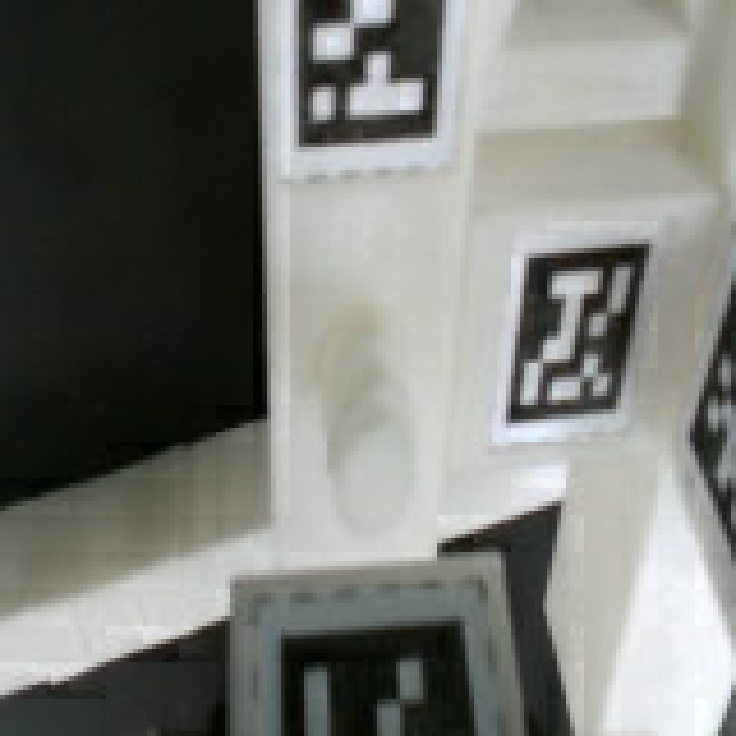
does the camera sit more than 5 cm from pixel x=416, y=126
yes
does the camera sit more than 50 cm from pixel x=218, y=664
no
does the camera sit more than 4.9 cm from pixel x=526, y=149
yes
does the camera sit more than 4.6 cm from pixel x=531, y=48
yes
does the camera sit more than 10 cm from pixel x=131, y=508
yes
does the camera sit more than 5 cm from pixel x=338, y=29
yes
